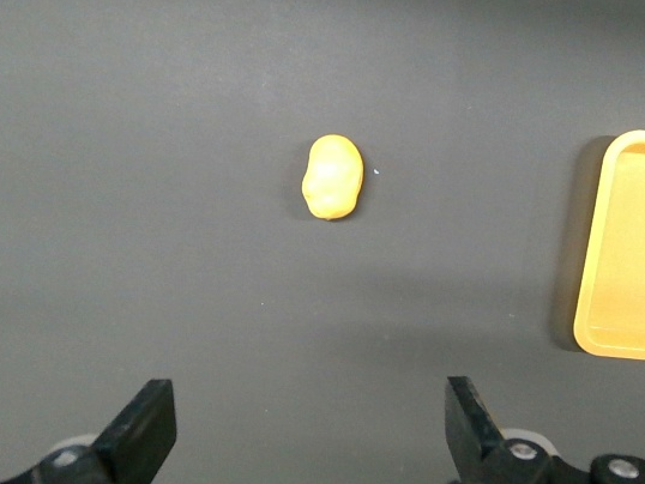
(1) Tell me how the hand must move, in its own frame, to be at the lumpy yellow potato. Answer in a sentence.
Solution: To touch the lumpy yellow potato, the robot must shift its gripper 1 mm to the right, 90 mm up and 346 mm forward.
